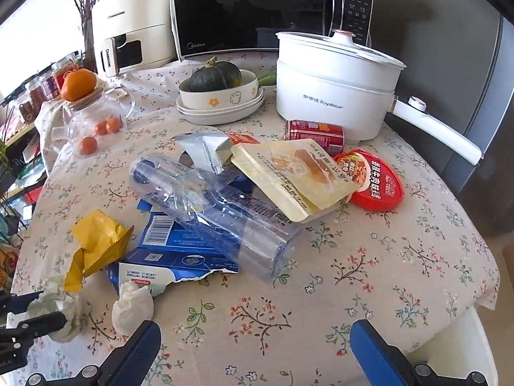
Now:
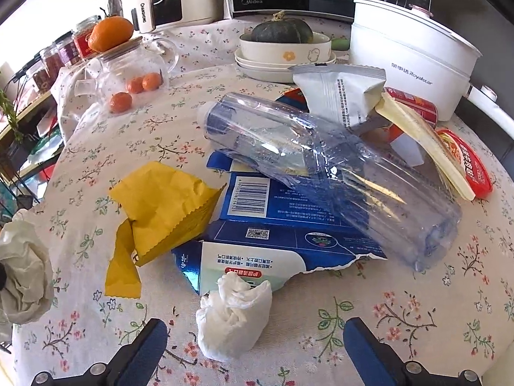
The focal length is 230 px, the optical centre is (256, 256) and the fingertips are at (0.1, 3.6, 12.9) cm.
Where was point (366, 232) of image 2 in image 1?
[225, 254]
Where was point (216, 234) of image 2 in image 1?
[130, 257]
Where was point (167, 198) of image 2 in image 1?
[102, 235]
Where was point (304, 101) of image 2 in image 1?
[190, 158]
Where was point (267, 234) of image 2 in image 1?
[159, 257]
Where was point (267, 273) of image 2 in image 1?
[153, 282]
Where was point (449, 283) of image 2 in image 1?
[312, 291]
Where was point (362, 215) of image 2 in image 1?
[217, 242]
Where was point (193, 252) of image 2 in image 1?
[116, 269]
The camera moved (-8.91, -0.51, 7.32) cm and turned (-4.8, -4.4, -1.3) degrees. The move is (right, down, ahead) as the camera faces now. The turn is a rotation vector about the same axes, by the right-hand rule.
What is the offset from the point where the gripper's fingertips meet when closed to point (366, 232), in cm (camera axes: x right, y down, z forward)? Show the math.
Match in image 1: (225, 254)
Lens distortion: too large to triangulate
Estimated depth ≈ 14.6 cm
Right of the camera ≈ 7.7 cm
Down from the camera ≈ -1.7 cm
Offset = (right, down, depth) − fingertips = (7.7, -1.7, 14.6) − (0.1, 3.6, 12.9) = (7.6, -5.3, 1.7) cm
Would closing now pinch that exact spot? no
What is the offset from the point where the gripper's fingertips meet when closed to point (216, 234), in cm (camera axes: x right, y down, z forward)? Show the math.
Match in image 1: (130, 257)
Lens distortion: too large to triangulate
Estimated depth ≈ 15.1 cm
Right of the camera = (x − centre x) × depth / focal length = (216 − 256) × 15.1 / 230 = -2.6 cm
Down from the camera = (y − centre y) × depth / focal length = (234 − 256) × 15.1 / 230 = -1.4 cm
Offset = (right, down, depth) − fingertips = (-2.6, -1.4, 15.1) − (0.1, 3.6, 12.9) = (-2.7, -5.0, 2.2) cm
Would closing now pinch that exact spot? no
